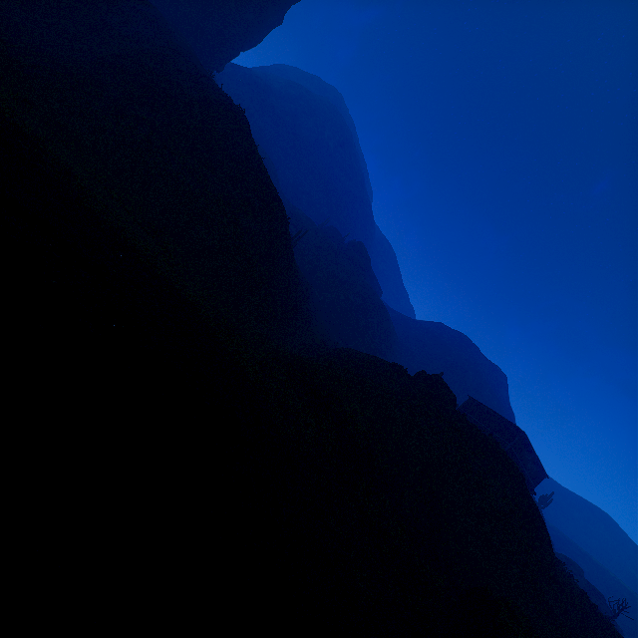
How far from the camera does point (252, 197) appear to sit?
27203 mm

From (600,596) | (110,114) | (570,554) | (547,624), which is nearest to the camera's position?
(547,624)

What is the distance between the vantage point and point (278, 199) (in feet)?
99.6

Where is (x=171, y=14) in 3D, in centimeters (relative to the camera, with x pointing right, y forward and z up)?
(-1982, 4300, 4105)

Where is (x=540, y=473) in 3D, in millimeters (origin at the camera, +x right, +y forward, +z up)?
(27617, 39719, -19177)

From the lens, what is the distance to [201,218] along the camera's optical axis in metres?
23.5

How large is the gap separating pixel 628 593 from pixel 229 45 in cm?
12505

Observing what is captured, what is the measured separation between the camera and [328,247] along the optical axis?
63656mm

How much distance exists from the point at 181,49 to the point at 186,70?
4.44 metres

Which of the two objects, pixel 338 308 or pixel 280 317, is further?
pixel 338 308

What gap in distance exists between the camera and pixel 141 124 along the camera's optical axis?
2212 cm

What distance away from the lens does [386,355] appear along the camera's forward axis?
62781 millimetres

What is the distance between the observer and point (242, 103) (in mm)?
78750

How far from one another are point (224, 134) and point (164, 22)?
16.4 m

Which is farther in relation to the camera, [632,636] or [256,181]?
[632,636]

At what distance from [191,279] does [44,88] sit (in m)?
13.8

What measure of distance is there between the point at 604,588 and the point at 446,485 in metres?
82.4

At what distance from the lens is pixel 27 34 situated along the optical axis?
71.3 feet

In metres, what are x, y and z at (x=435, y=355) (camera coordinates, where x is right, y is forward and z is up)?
(28.42, 78.06, -8.90)

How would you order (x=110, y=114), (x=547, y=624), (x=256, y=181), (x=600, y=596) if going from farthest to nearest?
(x=600, y=596), (x=256, y=181), (x=110, y=114), (x=547, y=624)

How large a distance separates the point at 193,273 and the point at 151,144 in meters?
10.1

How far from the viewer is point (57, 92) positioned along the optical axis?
1858 cm

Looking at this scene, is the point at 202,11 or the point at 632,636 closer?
the point at 202,11
